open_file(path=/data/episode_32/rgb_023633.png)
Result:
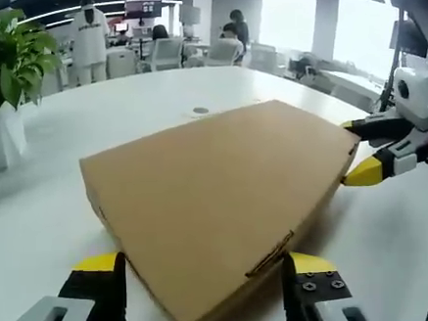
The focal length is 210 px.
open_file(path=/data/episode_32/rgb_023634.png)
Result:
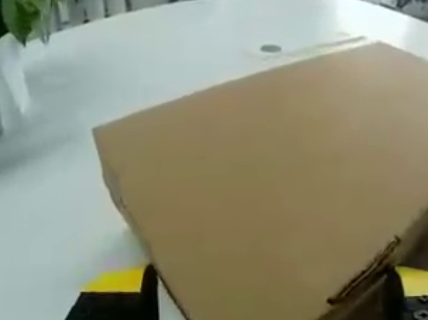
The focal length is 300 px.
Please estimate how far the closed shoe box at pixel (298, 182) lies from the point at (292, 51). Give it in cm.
About 44 cm apart.

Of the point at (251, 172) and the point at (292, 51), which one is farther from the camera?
The point at (292, 51), I'd say.

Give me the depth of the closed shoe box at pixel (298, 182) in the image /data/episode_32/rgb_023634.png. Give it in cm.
About 13 cm.

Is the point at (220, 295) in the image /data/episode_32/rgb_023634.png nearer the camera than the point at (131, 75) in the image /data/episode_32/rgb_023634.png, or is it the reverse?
The point at (220, 295) in the image /data/episode_32/rgb_023634.png, it seems.

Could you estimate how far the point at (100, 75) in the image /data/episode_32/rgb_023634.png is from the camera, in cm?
The point at (100, 75) in the image /data/episode_32/rgb_023634.png sits about 47 cm away.

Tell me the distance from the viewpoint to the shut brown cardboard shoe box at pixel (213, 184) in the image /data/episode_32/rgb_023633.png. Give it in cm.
It's about 14 cm away.

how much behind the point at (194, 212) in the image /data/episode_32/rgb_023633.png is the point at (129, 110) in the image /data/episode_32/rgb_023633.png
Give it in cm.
The point at (129, 110) in the image /data/episode_32/rgb_023633.png is 37 cm farther back.

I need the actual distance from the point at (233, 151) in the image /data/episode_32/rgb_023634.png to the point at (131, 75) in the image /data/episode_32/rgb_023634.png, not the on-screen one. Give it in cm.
Close to 36 cm.

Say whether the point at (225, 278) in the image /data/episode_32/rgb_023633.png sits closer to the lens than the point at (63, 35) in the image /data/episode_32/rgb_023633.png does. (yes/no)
yes

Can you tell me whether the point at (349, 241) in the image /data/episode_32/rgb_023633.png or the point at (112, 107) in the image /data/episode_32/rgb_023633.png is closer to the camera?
It looks like the point at (349, 241) in the image /data/episode_32/rgb_023633.png is nearer.

